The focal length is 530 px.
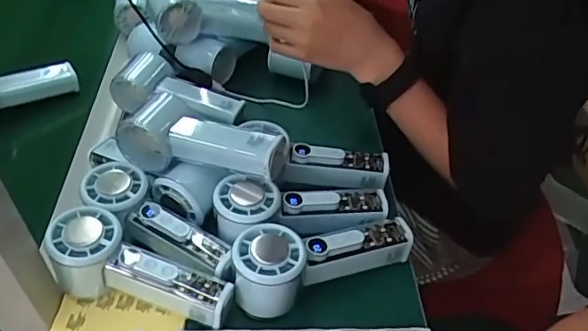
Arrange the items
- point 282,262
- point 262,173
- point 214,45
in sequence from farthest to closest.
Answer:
point 214,45 > point 262,173 > point 282,262

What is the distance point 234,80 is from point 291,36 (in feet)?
0.59

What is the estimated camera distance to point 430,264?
0.75 meters

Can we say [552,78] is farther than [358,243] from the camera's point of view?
Yes

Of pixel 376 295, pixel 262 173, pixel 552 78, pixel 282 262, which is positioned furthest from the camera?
pixel 552 78

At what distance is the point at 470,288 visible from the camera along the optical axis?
79.0cm

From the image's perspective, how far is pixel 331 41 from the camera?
509mm

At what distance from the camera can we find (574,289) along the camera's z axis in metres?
1.32

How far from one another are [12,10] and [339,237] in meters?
0.82

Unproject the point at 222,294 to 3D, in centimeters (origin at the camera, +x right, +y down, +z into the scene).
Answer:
(-5.6, 10.0, 40.8)

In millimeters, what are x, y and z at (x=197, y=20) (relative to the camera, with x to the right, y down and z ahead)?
(-112, -168, 613)

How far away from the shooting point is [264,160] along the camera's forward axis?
44.5 centimetres

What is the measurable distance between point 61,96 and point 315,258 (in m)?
0.41

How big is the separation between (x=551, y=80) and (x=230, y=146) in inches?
14.60

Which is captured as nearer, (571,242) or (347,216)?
(347,216)

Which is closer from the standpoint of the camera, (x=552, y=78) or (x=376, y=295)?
(x=376, y=295)

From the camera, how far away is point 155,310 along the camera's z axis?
17.01 inches

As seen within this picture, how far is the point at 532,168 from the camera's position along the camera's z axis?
69.1cm

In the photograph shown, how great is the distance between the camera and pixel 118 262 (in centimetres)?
41.6

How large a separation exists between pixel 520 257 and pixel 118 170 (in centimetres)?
59.8

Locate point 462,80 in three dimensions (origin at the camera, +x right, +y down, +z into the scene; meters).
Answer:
(0.169, -0.085, 0.539)

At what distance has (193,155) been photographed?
474 millimetres

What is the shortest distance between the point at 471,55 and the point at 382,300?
0.25m
